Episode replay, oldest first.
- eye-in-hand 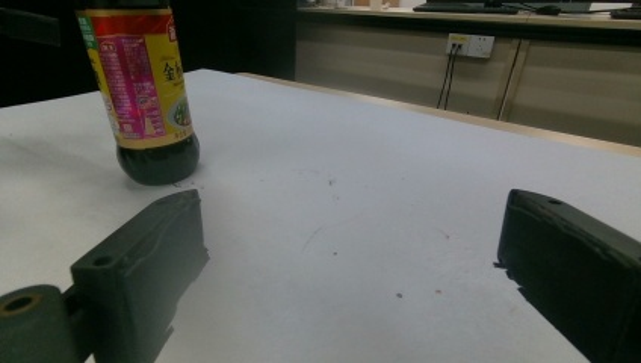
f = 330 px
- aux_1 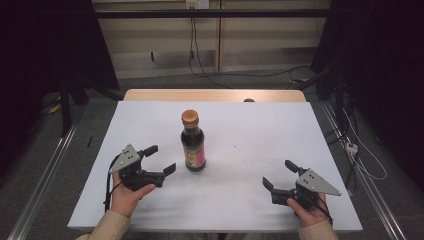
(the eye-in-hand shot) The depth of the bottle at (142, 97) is 9 inches.
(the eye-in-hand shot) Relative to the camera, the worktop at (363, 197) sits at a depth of 10 inches.
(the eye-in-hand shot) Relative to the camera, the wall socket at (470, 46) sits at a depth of 52 inches.
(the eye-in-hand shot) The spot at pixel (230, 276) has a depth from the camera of 7 inches.
